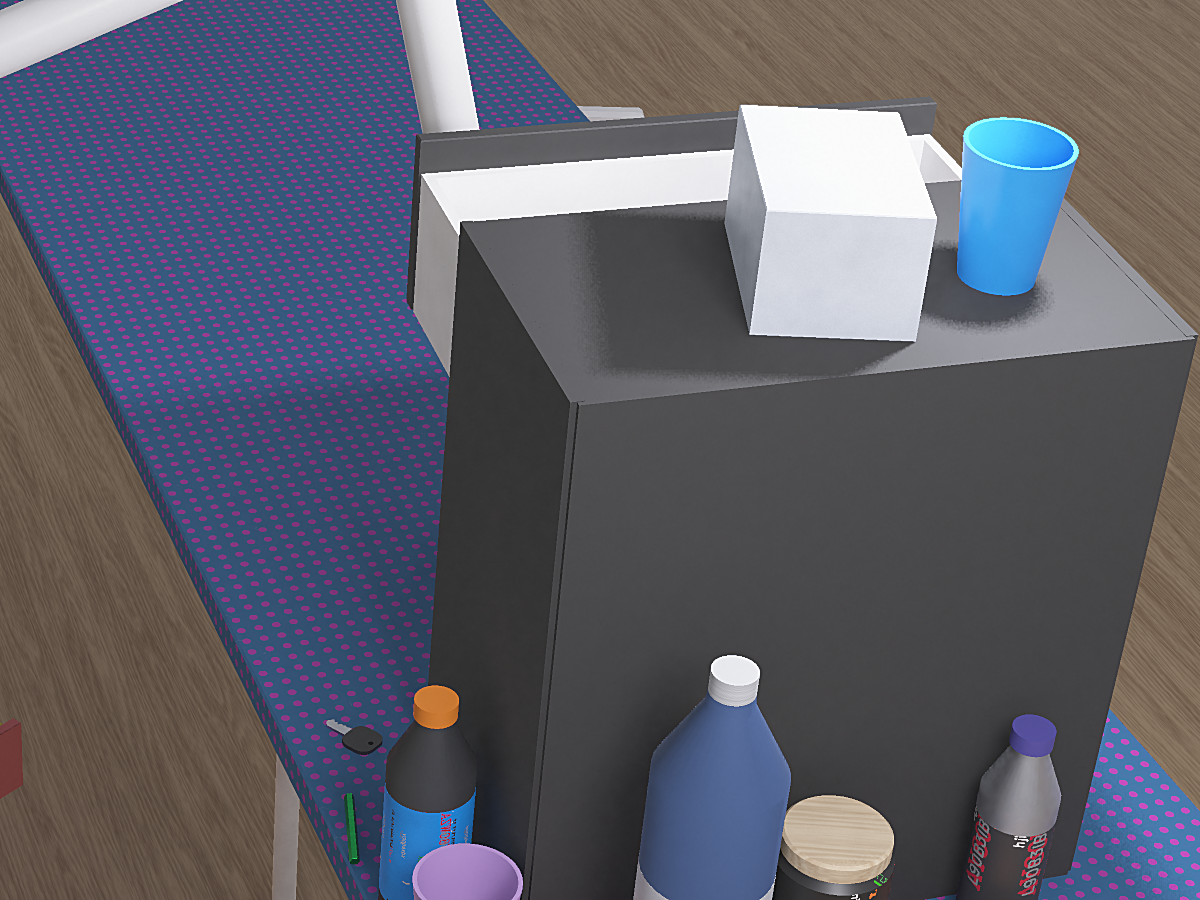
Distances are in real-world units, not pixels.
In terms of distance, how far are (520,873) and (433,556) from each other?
0.507m

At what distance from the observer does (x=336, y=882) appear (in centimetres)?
328.6

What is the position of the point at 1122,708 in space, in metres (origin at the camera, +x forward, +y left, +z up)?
(3.712, -0.702, -0.347)

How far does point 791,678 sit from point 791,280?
0.279 metres

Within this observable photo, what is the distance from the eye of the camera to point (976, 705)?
6.218 feet

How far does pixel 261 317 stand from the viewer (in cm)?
259.2

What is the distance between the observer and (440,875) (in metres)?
1.851

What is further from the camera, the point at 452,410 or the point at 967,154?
the point at 452,410

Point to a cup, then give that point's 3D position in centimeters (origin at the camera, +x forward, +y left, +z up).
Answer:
(1010, 201), at (175.8, -26.1, 15.8)

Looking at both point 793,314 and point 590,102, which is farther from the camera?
point 590,102

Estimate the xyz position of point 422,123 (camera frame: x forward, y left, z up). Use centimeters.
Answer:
(203.7, 13.1, 24.1)

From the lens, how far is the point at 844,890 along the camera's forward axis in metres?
1.787

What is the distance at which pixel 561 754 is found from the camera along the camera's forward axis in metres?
1.792

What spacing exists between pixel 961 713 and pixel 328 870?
5.097ft

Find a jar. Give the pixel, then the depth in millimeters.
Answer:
[834, 852], 1790 millimeters

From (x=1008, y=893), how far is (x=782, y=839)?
20.8 centimetres

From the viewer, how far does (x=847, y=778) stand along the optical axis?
1892 millimetres

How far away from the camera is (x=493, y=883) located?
6.083ft

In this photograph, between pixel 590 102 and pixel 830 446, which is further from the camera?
pixel 590 102
